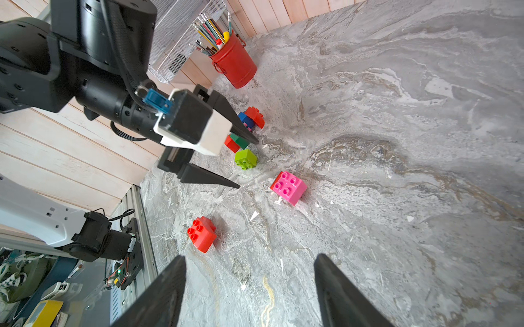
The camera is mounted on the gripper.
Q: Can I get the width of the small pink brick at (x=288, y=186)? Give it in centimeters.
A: 4.4
